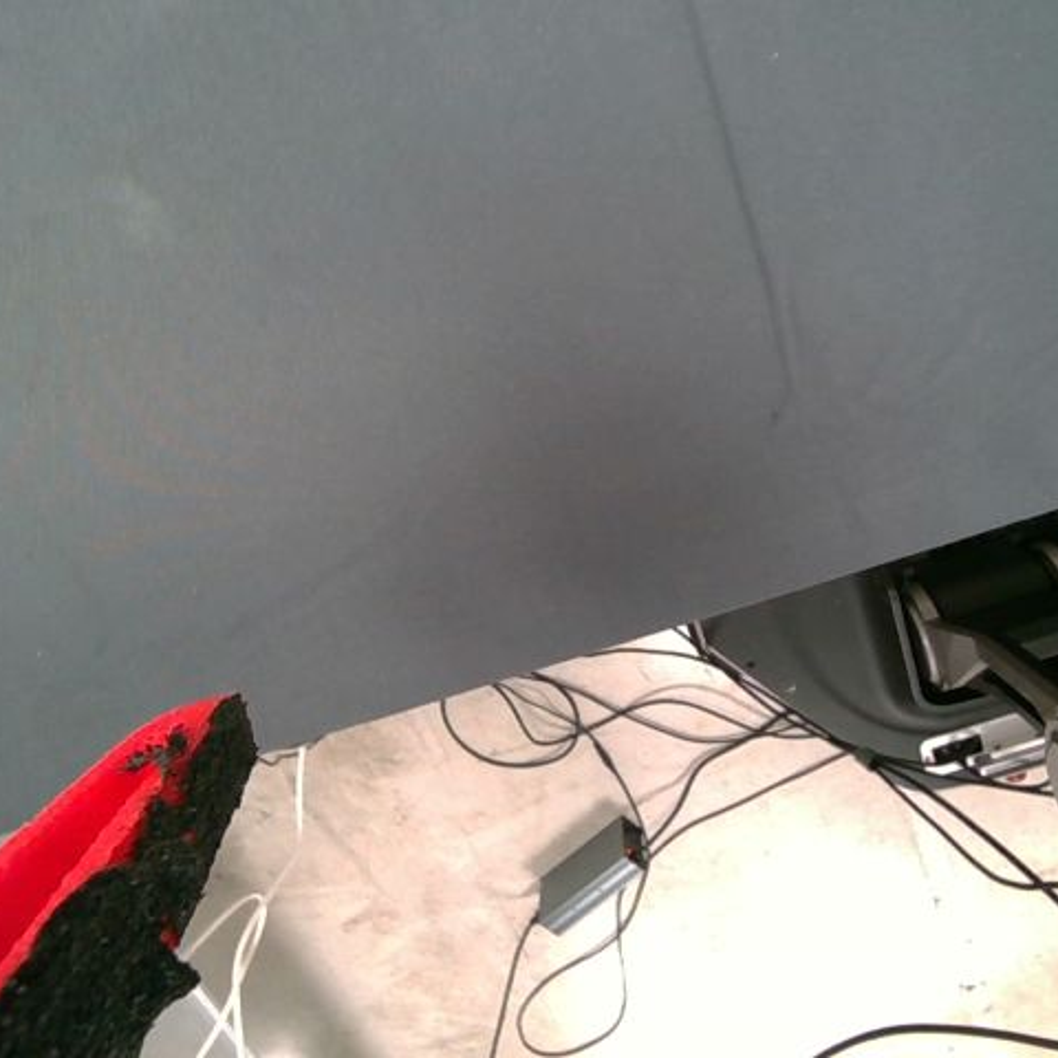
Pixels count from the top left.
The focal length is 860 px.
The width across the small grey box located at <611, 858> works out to 0.1 metres.
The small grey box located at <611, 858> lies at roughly 1.6 metres from the camera.
